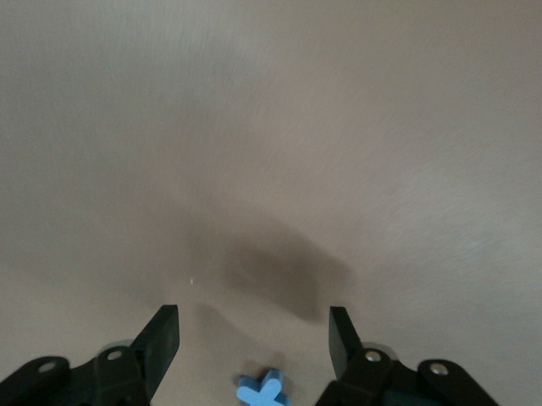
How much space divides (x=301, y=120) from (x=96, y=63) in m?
0.100

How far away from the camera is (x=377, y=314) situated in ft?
0.535

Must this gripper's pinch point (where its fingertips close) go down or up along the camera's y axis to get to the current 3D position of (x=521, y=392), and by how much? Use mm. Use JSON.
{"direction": "down", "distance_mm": 31}

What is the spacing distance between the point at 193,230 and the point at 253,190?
0.036 meters

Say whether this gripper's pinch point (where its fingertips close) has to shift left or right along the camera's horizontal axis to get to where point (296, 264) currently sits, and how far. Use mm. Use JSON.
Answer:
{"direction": "right", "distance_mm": 22}

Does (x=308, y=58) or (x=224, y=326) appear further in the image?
(x=224, y=326)

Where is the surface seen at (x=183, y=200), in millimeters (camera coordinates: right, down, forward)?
(-44, -3, 161)

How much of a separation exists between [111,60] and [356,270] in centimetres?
15.4

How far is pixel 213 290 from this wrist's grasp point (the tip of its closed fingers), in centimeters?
2.8

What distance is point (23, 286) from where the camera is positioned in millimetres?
176

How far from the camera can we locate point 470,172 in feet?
0.488

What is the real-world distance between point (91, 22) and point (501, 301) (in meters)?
0.235

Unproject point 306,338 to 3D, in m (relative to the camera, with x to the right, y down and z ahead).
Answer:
(0.017, 0.068, 0.168)

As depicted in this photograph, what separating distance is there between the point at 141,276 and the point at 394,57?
16.1 cm

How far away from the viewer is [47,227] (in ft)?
0.557

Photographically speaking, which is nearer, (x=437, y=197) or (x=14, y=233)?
(x=437, y=197)

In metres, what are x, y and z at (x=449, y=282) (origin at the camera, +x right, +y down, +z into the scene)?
(0.085, 0.037, 0.158)

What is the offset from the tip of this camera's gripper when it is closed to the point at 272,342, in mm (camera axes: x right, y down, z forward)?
(10, 8, 6)

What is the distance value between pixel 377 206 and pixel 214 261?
3.30 inches

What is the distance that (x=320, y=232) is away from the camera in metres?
0.159

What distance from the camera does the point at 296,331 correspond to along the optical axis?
0.551 ft

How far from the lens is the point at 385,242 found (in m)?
0.157

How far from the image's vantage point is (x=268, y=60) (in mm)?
148

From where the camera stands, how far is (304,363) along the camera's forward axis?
171 millimetres

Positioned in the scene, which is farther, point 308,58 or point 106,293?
point 106,293
